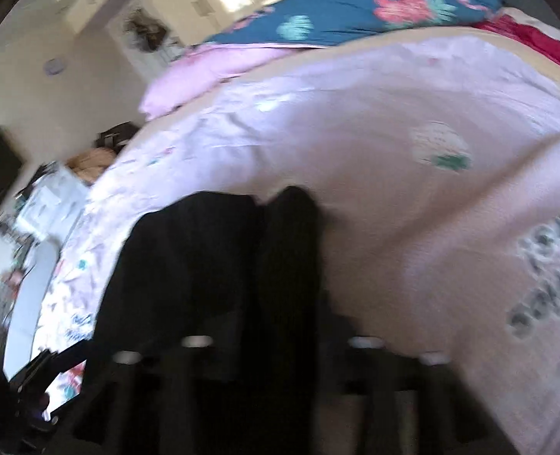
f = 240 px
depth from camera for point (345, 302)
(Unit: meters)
roughly 0.132 meters
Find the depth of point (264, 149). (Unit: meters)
roughly 0.285 meters
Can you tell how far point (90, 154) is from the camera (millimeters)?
roughly 1404 millimeters
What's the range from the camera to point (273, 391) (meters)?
roughly 0.089 meters
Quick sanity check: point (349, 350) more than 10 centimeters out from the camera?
no
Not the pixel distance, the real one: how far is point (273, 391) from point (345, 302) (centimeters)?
roughly 6.7 centimeters
